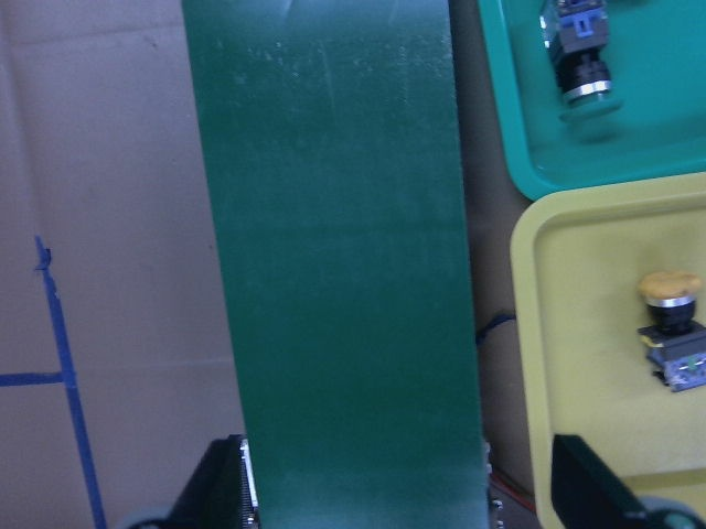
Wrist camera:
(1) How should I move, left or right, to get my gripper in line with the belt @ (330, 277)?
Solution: Left!
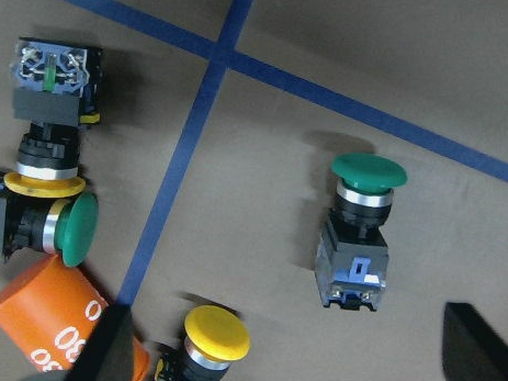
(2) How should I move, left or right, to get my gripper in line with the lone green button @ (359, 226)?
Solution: Right!
